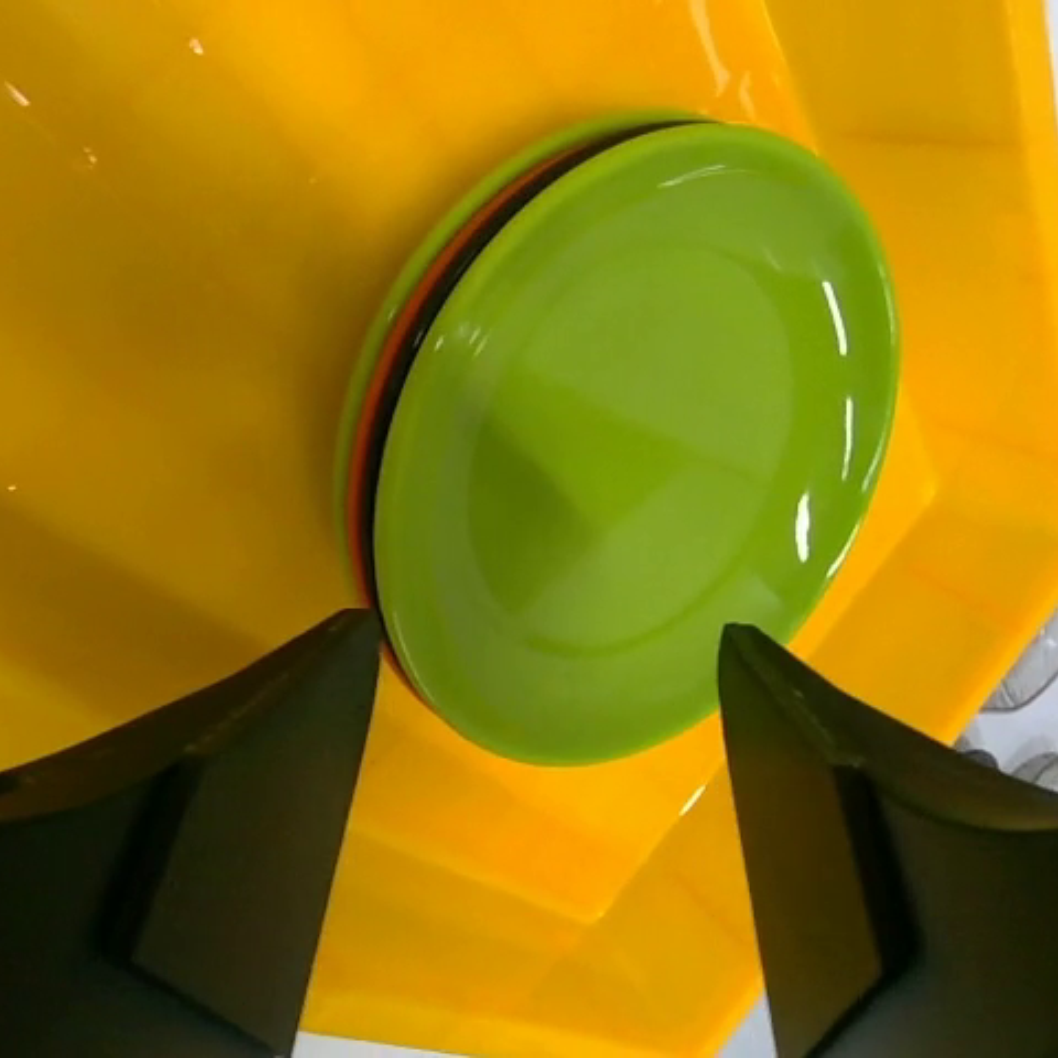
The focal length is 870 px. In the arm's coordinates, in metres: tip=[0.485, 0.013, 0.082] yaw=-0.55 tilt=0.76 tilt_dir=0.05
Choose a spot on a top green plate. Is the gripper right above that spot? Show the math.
Top green plate: pixel (633, 441)
Going straight down, the gripper lands at: (444, 559)
Gap right in the picture ≈ 0.053 m
Gap up in the picture ≈ 0.011 m
Picture right, in the arm's axes = (cos(yaw), sin(yaw)) = (cos(-0.55), sin(-0.55)) = (0.853, -0.523)
Picture up, in the arm's axes = (-sin(yaw), cos(yaw)) = (0.523, 0.853)
Move = gap right · picture right + gap up · picture up = 0.053 · (0.853, -0.523) + 0.011 · (0.523, 0.853) = (0.051, -0.018) m
Goal = tip + move = (0.485, 0.013) + (0.051, -0.018) = (0.536, -0.005) m
Length of the move = √(0.051² + (-0.018)²) = 0.054 m
Lined up (within 0.02 m)? 0.054 ≥ 0.02, so no
